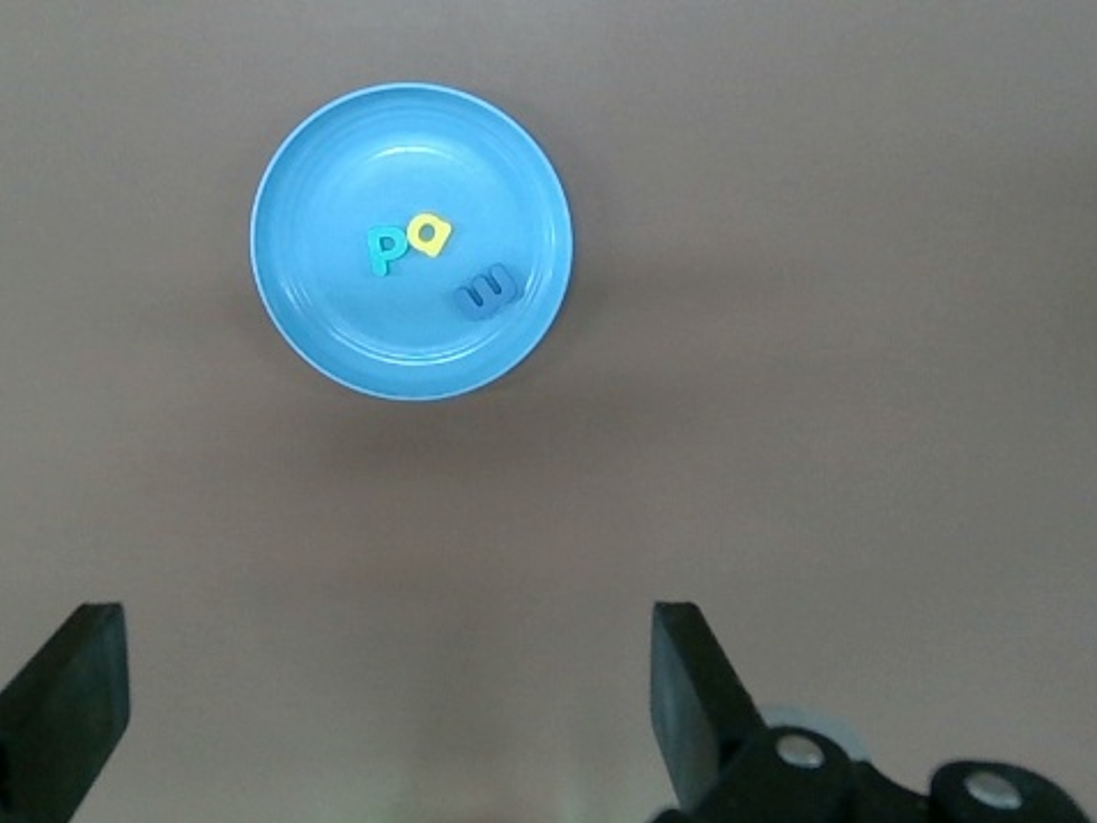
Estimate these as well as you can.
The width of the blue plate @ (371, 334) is 20 cm.
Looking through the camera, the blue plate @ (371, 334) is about 58 cm away.
